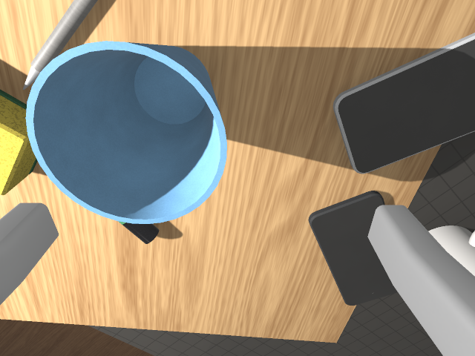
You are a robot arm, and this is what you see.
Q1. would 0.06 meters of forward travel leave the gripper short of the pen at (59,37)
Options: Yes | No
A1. Yes

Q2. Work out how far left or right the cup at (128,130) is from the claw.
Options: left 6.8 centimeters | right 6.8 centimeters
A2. left 6.8 centimeters

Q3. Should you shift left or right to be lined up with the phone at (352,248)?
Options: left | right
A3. right

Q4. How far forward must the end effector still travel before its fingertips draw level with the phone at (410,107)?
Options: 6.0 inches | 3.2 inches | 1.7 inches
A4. 6.0 inches

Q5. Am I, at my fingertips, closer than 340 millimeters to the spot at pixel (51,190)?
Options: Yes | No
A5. Yes

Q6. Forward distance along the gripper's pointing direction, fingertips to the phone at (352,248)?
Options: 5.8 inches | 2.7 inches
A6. 5.8 inches

